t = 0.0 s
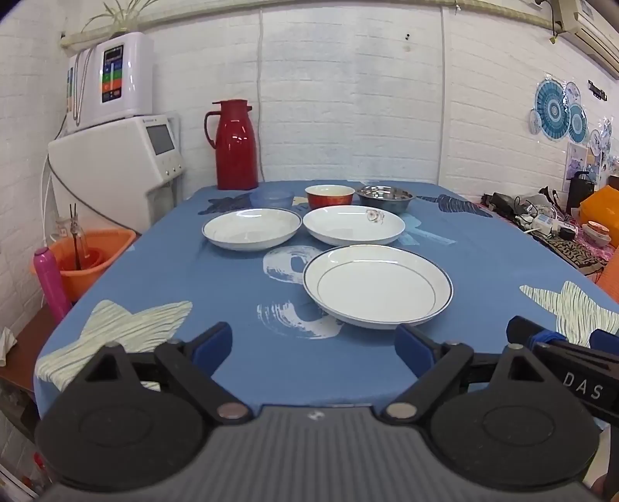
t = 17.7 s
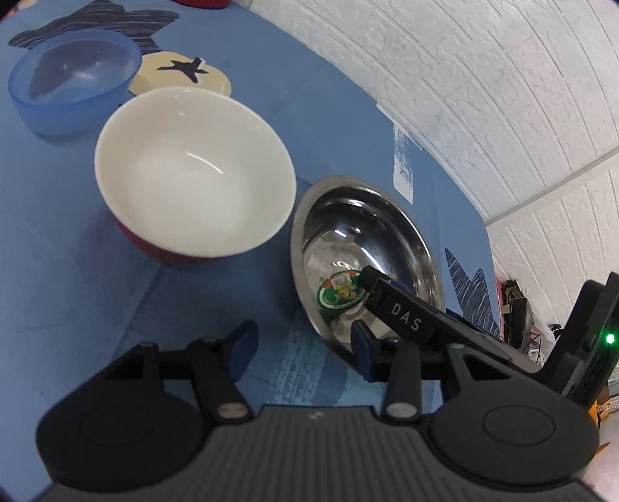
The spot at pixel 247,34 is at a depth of 303 mm.
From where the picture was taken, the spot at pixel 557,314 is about 752 mm away.
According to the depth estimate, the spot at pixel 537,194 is 483 mm from the camera.
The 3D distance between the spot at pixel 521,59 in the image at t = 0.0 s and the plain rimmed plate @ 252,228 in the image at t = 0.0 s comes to 1355 mm.
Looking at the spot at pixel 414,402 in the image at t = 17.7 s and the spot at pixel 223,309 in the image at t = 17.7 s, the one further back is the spot at pixel 223,309 in the image at t = 17.7 s.
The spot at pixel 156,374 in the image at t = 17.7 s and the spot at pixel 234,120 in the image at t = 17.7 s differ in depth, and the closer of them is the spot at pixel 156,374 in the image at t = 17.7 s.
